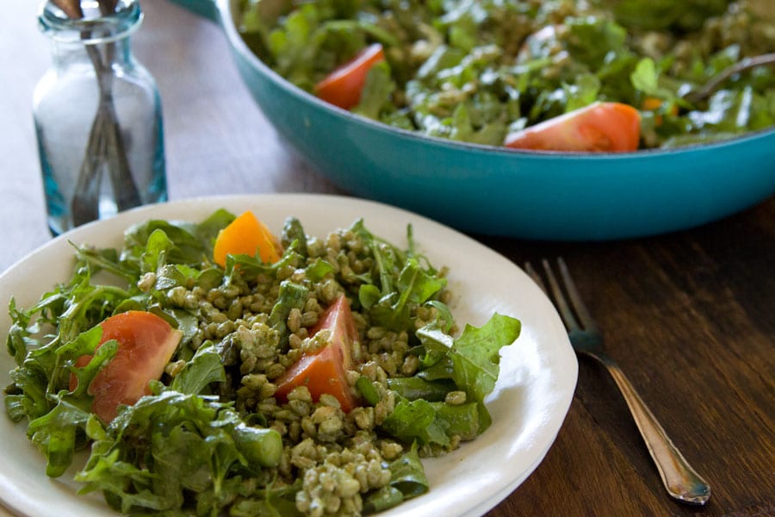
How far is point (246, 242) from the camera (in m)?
0.727
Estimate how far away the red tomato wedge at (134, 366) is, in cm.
65.4
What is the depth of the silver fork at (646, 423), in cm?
70.6
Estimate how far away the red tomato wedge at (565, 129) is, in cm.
79.2
